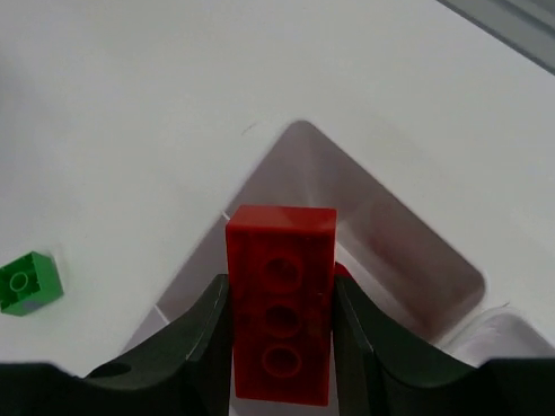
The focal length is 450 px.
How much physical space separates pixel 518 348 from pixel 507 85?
0.216 metres

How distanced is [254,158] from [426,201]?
123 mm

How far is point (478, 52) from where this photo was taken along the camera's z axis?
319 mm

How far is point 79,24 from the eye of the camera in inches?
16.24

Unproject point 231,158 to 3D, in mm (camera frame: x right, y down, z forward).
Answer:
(-33, -36, 326)

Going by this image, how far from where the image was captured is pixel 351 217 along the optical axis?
244 millimetres

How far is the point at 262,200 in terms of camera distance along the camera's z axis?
20.0 cm

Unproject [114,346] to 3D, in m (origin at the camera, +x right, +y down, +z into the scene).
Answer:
(-0.106, 0.090, 0.288)

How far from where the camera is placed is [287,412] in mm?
248

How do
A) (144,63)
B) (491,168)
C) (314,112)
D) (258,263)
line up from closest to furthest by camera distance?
(258,263) → (491,168) → (314,112) → (144,63)

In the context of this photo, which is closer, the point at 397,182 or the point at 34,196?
the point at 397,182

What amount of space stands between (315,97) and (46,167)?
0.217 metres

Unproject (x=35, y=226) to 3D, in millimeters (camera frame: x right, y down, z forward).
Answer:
(-181, 14, 336)

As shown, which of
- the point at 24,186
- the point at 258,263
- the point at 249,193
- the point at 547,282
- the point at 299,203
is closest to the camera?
the point at 258,263

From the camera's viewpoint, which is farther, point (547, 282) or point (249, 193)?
point (547, 282)

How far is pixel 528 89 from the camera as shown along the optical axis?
30.0cm

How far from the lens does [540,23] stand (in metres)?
0.323

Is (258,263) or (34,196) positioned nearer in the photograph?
(258,263)

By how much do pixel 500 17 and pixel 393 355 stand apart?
13.07 inches

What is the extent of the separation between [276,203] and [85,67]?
0.895ft

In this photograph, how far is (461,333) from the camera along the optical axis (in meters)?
0.139

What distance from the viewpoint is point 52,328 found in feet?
0.987

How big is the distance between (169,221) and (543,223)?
9.60 inches
